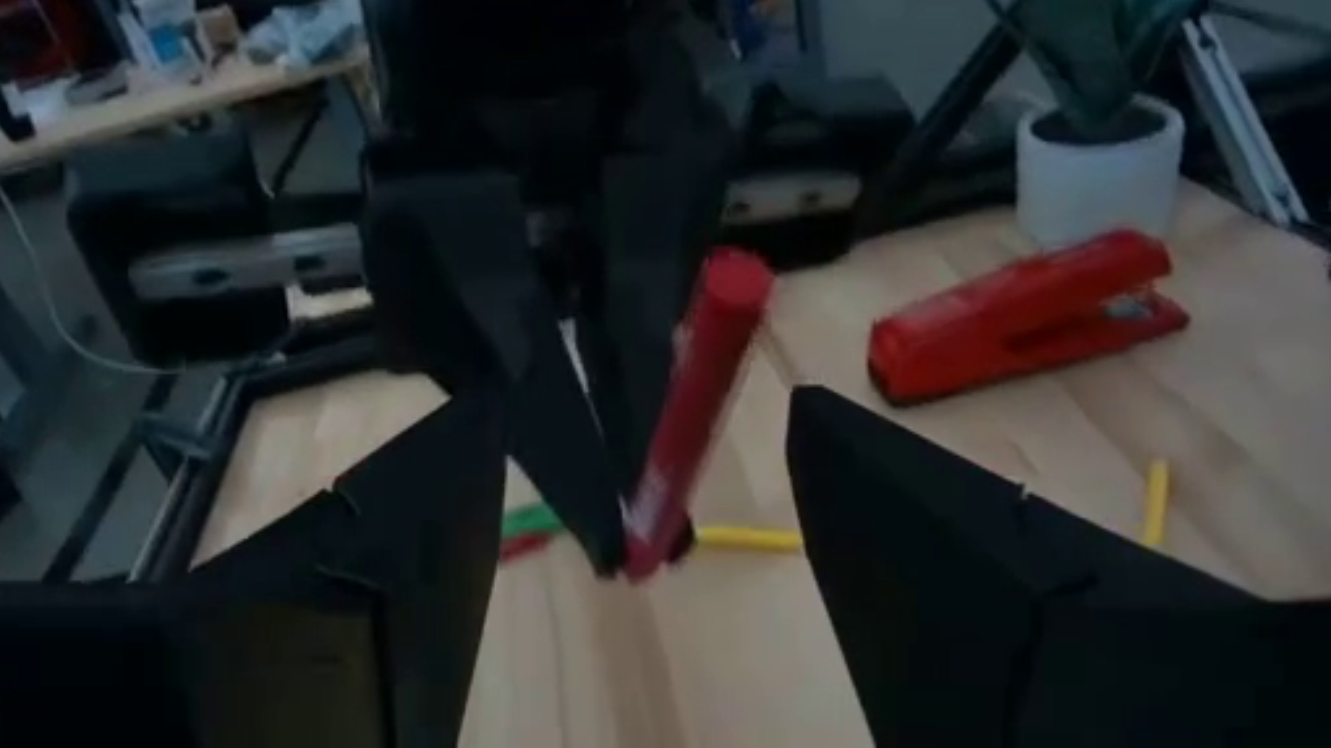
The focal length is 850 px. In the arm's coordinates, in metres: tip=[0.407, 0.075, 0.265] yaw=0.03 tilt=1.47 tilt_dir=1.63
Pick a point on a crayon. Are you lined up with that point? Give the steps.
Crayon: pixel (681, 406)
Spot straight below the gripper: (666, 432)
Error right in the picture ≈ 0.003 m
Error up in the picture ≈ -0.001 m
Picture right, in the arm's axes = (cos(yaw), sin(yaw)) = (cos(0.03), sin(0.03)) = (1.000, 0.030)
Picture up, in the arm's axes = (-sin(yaw), cos(yaw)) = (-0.030, 1.000)
Move = error right × picture right + error up × picture up = 0.003 × (1.000, 0.030) + (-0.001) × (-0.030, 1.000) = (0.003, -0.001) m
New position = tip + move = (0.407, 0.075) + (0.003, -0.001) = (0.410, 0.074) m
Distance to move = √(0.003² + (-0.001)²) = 0.003 m
Lined up (within 0.02 m)? 0.003 < 0.02, so yes
